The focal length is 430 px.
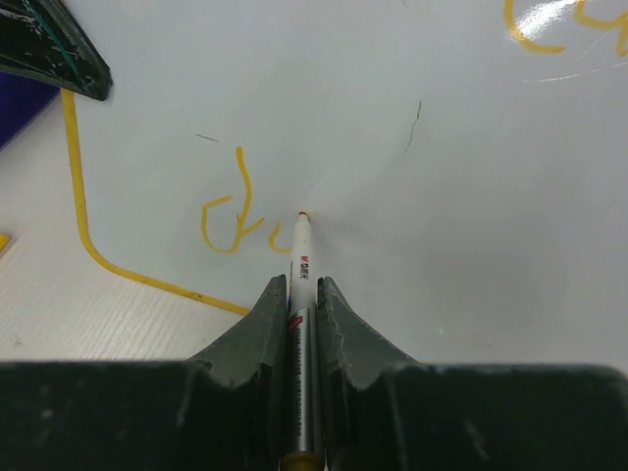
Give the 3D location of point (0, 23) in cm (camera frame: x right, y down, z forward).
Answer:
(-12.6, -8.5, 16.7)

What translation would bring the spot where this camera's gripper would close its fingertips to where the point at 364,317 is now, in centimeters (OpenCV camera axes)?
(3.3, 3.0, 9.7)

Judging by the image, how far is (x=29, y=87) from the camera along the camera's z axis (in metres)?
0.289

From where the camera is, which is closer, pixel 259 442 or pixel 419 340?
pixel 259 442

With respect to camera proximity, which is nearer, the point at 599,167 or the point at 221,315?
the point at 599,167

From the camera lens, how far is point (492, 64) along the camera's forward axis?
16.1 cm

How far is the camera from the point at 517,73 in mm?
161

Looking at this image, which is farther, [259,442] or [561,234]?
[561,234]

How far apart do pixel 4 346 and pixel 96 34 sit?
0.195 meters

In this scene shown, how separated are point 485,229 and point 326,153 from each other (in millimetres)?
83

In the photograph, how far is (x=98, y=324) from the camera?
26.3 centimetres

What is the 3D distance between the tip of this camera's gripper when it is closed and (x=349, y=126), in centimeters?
7.7

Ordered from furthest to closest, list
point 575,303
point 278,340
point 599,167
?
point 575,303
point 599,167
point 278,340

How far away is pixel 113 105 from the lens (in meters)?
0.200

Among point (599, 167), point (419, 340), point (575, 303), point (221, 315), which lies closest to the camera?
point (599, 167)

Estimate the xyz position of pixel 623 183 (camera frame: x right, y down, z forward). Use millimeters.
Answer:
(130, -22, 178)

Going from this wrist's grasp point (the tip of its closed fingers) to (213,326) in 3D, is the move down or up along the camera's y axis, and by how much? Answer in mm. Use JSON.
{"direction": "down", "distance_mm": 41}

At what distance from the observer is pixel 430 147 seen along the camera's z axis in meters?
0.184

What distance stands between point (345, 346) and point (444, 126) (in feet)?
0.408

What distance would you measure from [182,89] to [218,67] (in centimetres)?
2.2

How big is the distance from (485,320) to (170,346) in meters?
0.189

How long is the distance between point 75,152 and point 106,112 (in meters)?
0.034

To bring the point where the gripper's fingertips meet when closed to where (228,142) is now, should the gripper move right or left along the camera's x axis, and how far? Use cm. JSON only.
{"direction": "left", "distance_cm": 3.7}

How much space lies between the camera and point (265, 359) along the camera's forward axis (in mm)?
78

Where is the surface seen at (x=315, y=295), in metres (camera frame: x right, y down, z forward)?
(0.000, 0.020, 0.138)

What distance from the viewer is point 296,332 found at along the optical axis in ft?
0.373

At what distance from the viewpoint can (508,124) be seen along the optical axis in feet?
0.567
